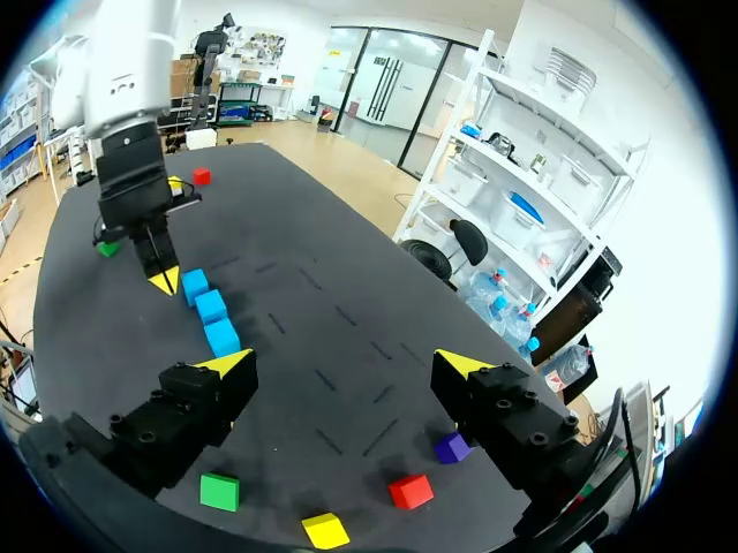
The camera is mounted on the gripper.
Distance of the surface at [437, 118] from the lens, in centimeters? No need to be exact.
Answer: 259 cm
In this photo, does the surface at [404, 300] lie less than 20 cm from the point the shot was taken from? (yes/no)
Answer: no
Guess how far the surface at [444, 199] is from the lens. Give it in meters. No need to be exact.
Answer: 1.39 m
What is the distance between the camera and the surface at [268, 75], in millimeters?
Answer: 2782 mm
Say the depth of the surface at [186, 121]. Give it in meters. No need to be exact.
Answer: 1.94 m
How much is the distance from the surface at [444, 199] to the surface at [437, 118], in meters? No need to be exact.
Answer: 2.02 m
